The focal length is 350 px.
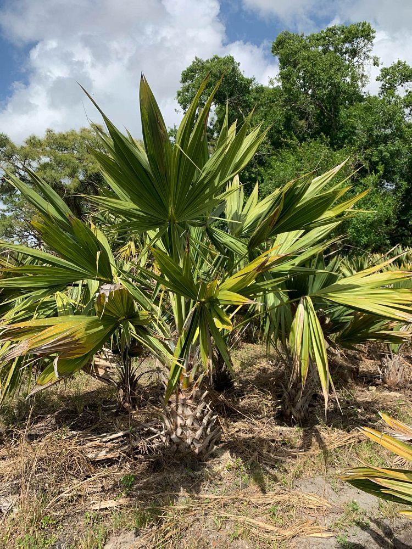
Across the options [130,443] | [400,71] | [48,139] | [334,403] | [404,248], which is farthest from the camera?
[48,139]

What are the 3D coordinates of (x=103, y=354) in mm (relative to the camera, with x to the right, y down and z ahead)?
(-1098, 857, 3760)

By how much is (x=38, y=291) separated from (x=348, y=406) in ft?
11.8

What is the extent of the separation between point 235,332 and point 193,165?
2.25 meters

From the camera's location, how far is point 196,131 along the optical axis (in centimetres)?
209

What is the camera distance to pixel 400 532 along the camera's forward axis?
2389 mm

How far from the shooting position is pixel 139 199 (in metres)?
2.30

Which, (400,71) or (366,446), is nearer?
(366,446)

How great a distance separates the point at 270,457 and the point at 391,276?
189 centimetres

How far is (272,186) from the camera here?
8.85 meters

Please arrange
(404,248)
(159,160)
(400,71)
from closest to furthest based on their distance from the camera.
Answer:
(159,160) < (404,248) < (400,71)

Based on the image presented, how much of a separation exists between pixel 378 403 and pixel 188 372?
2.76m

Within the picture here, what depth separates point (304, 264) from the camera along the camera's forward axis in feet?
11.6

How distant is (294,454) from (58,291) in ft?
8.21

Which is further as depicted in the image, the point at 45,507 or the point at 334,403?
the point at 334,403

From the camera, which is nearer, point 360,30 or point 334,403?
point 334,403

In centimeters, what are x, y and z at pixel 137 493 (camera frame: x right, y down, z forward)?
(-52, 167, 267)

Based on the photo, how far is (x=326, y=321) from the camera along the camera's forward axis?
3.67 metres

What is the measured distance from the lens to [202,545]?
7.31 ft

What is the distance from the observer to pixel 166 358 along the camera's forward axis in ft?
8.89

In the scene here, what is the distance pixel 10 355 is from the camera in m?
1.71

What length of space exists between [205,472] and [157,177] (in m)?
2.37

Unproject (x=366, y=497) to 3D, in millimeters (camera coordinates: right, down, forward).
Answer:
(1265, 1764, 2771)
